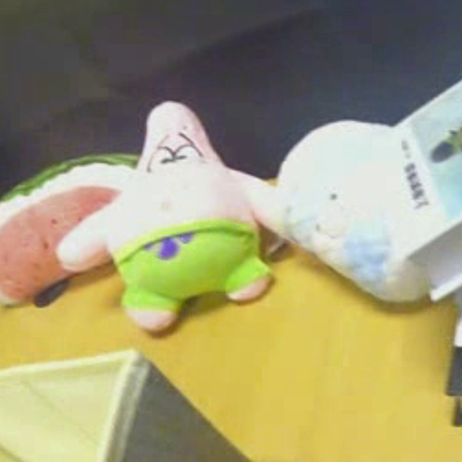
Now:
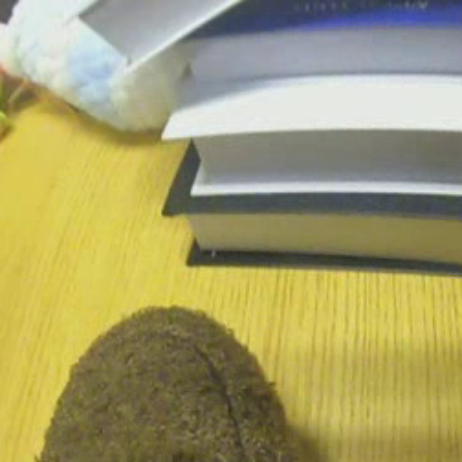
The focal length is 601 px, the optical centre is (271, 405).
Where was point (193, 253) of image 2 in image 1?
[457, 415]
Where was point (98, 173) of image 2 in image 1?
[366, 335]
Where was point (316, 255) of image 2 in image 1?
out of view
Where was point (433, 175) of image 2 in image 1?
out of view
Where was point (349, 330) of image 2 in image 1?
out of view
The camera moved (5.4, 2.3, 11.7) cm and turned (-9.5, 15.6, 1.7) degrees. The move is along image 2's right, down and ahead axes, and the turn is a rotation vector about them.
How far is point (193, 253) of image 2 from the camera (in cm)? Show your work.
Match in image 1: (457, 415)
Lens distortion: too large to triangulate
Estimated depth ≈ 28.0 cm
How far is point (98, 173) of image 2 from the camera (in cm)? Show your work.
Match in image 1: (366, 335)
Lens distortion: too large to triangulate
Estimated depth ≈ 32.8 cm
